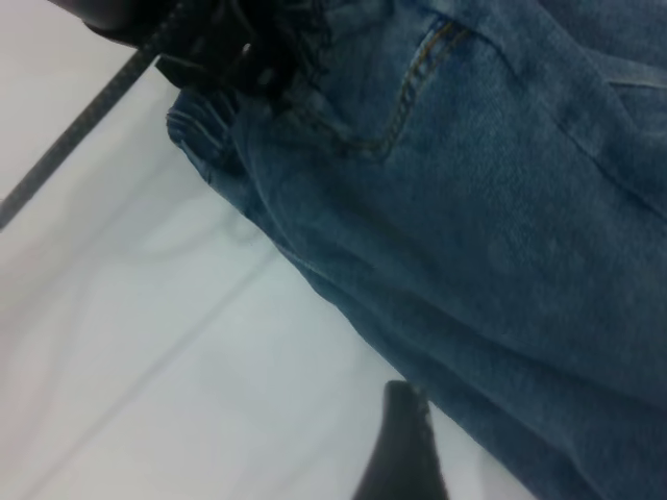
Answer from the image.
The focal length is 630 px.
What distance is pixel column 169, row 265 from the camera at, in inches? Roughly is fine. about 13 in
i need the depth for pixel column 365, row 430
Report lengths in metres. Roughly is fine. about 0.26 m
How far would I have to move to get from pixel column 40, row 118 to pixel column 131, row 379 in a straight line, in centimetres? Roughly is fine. about 19 cm
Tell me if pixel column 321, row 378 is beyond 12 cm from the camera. yes
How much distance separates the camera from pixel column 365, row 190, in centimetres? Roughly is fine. about 26 cm
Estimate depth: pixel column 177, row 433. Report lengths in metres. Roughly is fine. about 0.29 m
